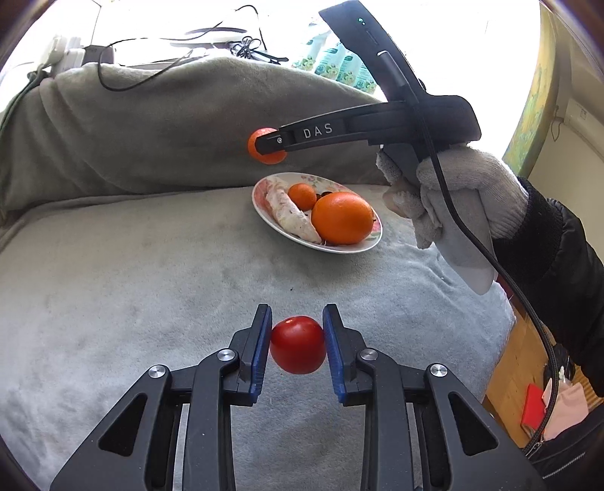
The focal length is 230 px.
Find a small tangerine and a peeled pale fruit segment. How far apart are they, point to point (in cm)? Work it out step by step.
Small tangerine: pixel (302, 195), depth ≈ 27.4 cm
Peeled pale fruit segment: pixel (290, 216), depth ≈ 25.5 cm
Gap across the image ≈ 3.1 cm
Depth gap = 27.4 - 25.5 = 1.9 cm
Total distance = sqrt(gap across the image^2 + depth gap^2) = sqrt(3.1^2 + 1.9^2) = 3.6 cm
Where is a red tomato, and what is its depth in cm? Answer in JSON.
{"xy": [298, 344], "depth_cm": 10.8}
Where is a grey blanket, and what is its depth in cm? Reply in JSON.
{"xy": [132, 272], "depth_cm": 18.5}
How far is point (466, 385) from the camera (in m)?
0.173
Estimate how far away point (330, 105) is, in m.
0.312
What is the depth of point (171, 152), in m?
0.248
